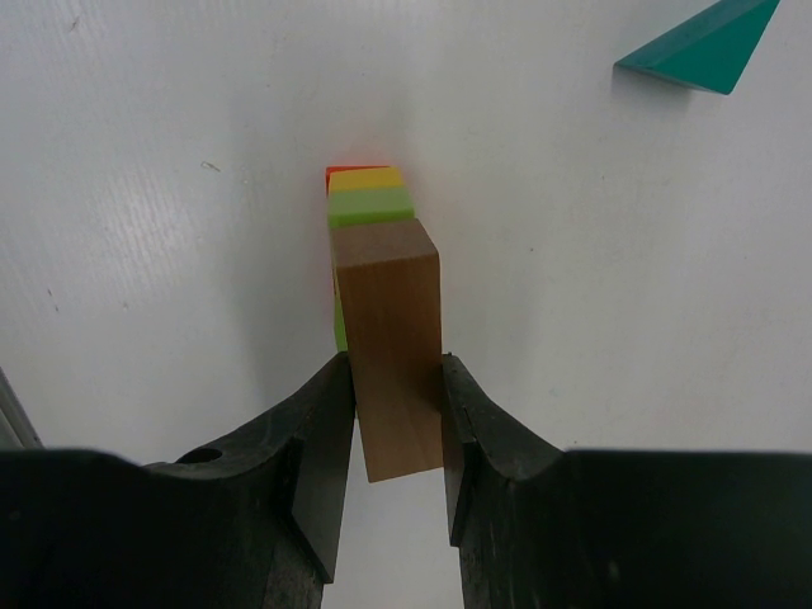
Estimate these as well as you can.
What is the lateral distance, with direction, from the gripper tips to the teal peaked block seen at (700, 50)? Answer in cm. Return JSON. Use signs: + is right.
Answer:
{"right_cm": 10.0}
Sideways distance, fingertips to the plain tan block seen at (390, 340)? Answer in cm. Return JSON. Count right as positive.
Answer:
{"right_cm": -0.1}
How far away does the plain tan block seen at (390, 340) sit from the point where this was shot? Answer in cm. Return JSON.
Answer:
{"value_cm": 12.9}
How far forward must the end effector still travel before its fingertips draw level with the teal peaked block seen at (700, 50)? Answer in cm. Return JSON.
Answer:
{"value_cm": 9.0}
